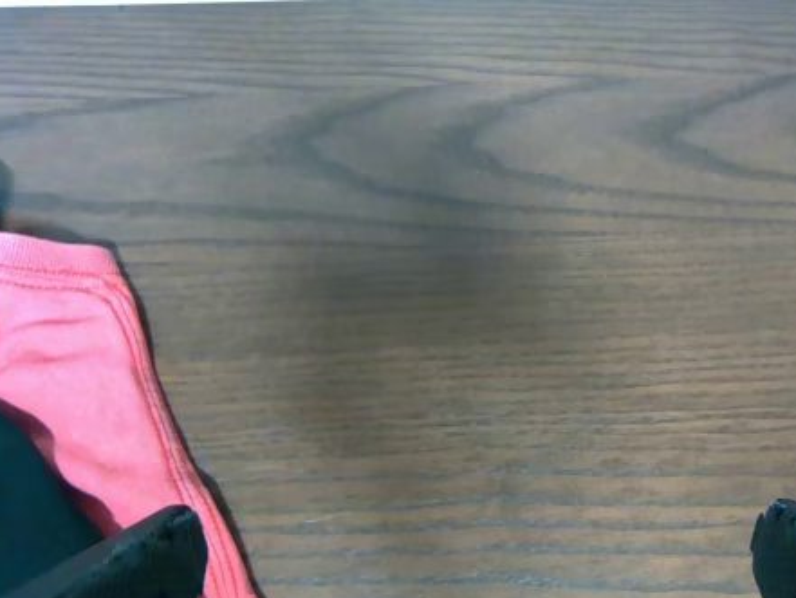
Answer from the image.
* **finger-to-coral-red cloth garment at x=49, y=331 gap:** 242 mm
